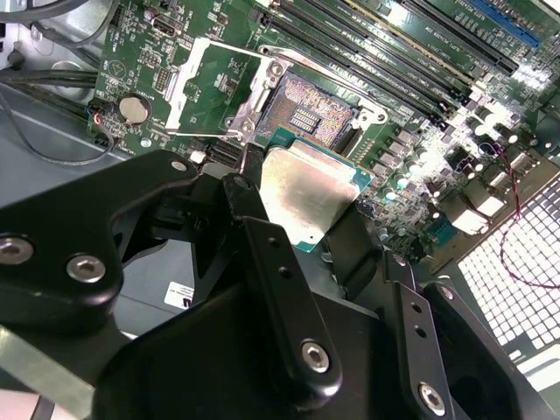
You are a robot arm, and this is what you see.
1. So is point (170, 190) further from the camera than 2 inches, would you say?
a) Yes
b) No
a)
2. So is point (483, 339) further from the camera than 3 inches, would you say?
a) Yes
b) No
a)
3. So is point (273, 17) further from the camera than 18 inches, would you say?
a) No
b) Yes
a)
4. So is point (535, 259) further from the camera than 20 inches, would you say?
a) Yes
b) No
b)
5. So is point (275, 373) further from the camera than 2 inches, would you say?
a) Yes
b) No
a)
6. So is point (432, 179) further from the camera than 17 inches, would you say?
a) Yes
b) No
b)
